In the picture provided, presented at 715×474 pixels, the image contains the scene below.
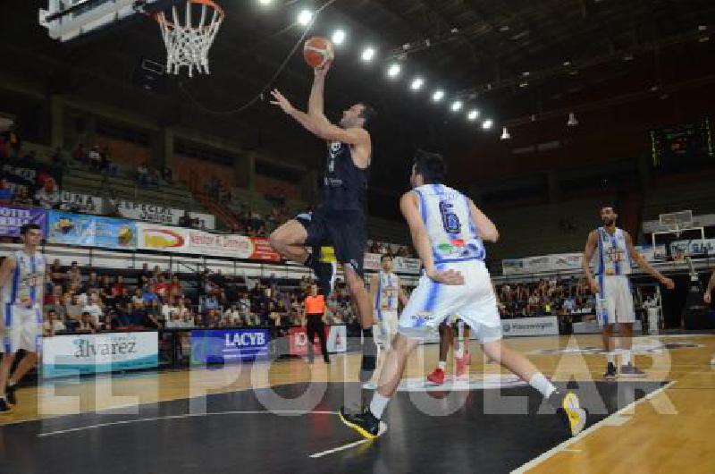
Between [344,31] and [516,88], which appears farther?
[516,88]

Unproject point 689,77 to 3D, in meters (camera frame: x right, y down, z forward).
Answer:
(16.35, -7.85, 29.88)

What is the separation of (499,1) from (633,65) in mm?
13022

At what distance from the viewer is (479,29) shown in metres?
23.8

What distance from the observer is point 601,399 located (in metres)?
5.22

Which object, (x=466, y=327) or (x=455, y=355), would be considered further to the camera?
(x=466, y=327)

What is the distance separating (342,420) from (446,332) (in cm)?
384

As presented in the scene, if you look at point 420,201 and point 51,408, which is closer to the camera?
point 420,201

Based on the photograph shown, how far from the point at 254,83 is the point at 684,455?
23467mm

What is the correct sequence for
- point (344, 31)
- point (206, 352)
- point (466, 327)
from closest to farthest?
point (466, 327)
point (206, 352)
point (344, 31)

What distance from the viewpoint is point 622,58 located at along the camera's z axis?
2341 cm

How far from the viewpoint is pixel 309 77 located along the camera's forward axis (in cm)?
2475

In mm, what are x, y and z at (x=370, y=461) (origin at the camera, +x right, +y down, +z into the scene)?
(71, 1239, 3346)

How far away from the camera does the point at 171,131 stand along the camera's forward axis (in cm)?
2470

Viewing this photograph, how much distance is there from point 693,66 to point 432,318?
3182 cm

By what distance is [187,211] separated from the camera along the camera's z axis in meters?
20.2

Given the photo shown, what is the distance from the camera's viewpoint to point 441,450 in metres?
3.56

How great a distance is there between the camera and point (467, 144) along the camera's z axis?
3616cm

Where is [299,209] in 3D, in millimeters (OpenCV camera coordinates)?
(-2694, -1274, 28359)

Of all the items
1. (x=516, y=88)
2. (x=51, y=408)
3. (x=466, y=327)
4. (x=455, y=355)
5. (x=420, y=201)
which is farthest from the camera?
(x=516, y=88)

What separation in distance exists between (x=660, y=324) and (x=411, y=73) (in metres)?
14.3

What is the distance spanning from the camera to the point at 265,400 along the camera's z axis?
21.5 ft

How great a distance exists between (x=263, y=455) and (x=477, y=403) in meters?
2.33
